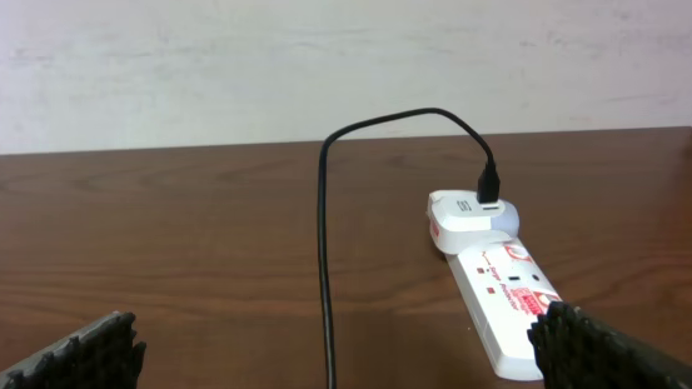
Question: Find the depth of the spot at [250, 65].
Answer: 0.562 meters

Question: Between the spot at [280, 359] and the spot at [224, 209], what's closest to the camera?
Answer: the spot at [280, 359]

Question: For this image, determine the depth of the spot at [462, 369].
Answer: 0.279 meters

Question: How far from the camera would you say the spot at [168, 120] is?
Answer: 0.594 meters

Question: Checking: how far is the spot at [224, 209] from the spot at [168, 120]?
Answer: 0.223 meters

Question: Can you estimate how far the spot at [200, 135] is from the spot at [280, 359]?
Answer: 0.423 meters

